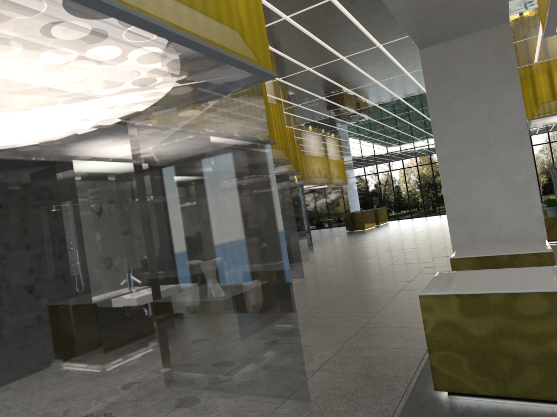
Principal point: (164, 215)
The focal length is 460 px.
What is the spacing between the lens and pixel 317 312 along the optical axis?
1008 cm

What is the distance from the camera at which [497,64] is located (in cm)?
937

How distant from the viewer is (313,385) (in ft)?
19.4

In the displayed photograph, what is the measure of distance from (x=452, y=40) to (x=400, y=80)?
5092 mm

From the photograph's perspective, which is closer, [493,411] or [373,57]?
[493,411]

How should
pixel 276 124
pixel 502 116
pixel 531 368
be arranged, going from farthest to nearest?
pixel 276 124 → pixel 502 116 → pixel 531 368

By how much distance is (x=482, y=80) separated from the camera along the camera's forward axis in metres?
9.53

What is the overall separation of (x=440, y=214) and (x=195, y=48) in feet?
156

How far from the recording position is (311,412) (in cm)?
513

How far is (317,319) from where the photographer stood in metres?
9.43

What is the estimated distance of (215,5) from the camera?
15.2ft

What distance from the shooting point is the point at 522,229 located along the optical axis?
30.5 ft

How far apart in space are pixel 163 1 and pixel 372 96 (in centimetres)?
1468

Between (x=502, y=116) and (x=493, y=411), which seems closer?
(x=493, y=411)

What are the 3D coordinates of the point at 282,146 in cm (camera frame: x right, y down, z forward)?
(383, -227, 1519)

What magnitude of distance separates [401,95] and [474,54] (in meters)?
7.70

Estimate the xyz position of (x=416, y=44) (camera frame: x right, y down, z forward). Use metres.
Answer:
(5.28, -3.61, 9.75)

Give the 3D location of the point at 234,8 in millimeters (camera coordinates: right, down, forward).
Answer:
(740, -2213, 4963)

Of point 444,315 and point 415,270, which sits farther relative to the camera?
point 415,270

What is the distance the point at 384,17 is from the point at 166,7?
749 cm

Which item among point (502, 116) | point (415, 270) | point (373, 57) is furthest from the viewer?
point (415, 270)

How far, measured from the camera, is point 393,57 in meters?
12.4

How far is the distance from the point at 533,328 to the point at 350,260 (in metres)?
14.5
